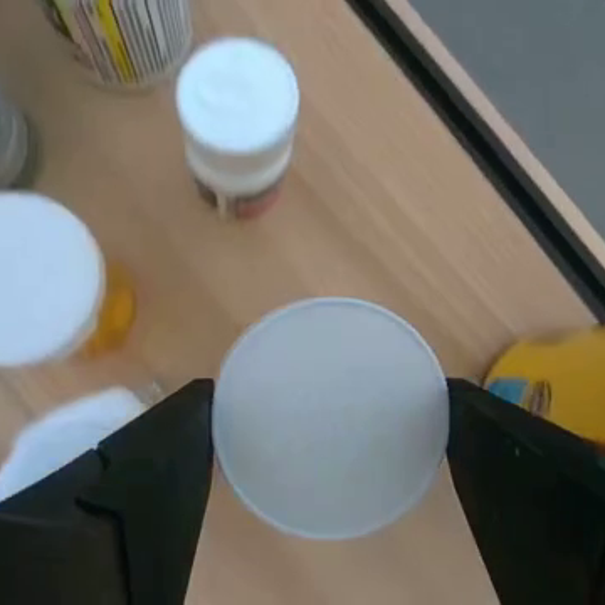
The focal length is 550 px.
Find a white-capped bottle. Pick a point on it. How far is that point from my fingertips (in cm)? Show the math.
Where the fingertips would meet: at (337, 398), depth ≈ 10.9 cm
White-capped bottle: at (330, 415), depth ≈ 10.0 cm
Forward = object depth - fingertip depth = 10.0 - 10.9 = -0.9 cm
Right of the fingertips ≈ -0.2 cm
Down from the fingertips ≈ 0.2 cm
Straight-line distance = sqrt(forward^2 + right^2 + down^2) = sqrt((-0.9)^2 + (-0.2)^2 + 0.2^2) = 0.9 cm
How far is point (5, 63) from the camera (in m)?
0.210
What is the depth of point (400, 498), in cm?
10.0
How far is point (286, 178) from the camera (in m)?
0.214
